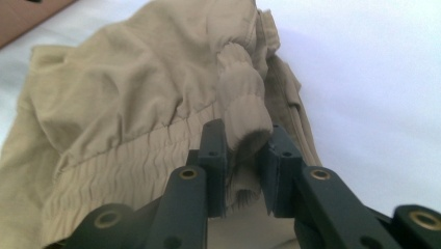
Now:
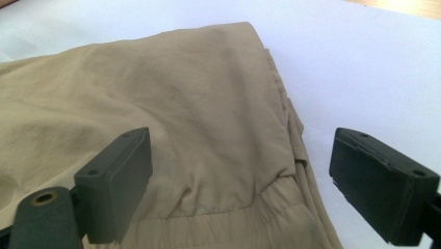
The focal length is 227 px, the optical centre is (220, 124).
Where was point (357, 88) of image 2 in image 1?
[356, 66]
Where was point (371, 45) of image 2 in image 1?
[376, 25]
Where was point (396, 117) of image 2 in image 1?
[389, 89]
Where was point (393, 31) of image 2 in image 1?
[400, 11]
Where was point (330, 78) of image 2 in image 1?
[332, 58]
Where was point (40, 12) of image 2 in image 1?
[87, 15]
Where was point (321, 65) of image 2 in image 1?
[325, 47]
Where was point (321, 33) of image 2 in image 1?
[329, 18]
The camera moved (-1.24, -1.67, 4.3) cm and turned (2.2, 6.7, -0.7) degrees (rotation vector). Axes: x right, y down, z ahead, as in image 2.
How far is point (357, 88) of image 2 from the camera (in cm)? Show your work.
Same point in image 1: (356, 66)
Lens distortion: small
With the camera's turn undone = (356, 66) rotated by (-2.2, -6.7, 0.7) degrees = (322, 80)
Disparity in x = 322 - 357 = -35 px
Pixels from centre = 322 - 220 = 102 px
Depth = (focal length × move right - pixels from centre × move ahead) / disparity = (227 × (-1.24) - 102 × 4.3) / (-35) = (-281.48 - 438.6) / (-35) = -720.08 / (-35) = 20.6 cm
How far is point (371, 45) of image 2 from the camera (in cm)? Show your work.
Same point in image 1: (376, 25)
Lens distortion: small
With the camera's turn undone = (376, 25) rotated by (-2.2, -6.7, 0.7) degrees = (339, 43)
Disparity in x = 339 - 371 = -32 px
Pixels from centre = 339 - 220 = 119 px
Depth = (focal length × move right - pixels from centre × move ahead) / disparity = (227 × (-1.24) - 119 × 4.3) / (-32) = (-281.48 - 511.7) / (-32) = -793.18 / (-32) = 24.8 cm
